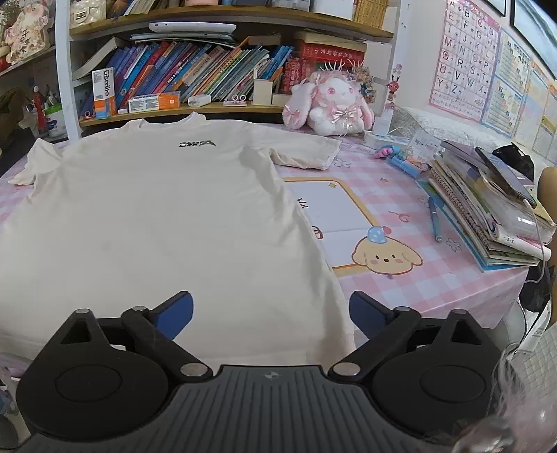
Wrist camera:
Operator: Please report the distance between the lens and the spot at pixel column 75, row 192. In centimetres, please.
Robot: 35.2 cm
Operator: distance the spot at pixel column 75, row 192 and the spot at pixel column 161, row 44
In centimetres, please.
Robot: 49.1 cm
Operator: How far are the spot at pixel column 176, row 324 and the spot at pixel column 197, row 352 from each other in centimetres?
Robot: 10.1 cm
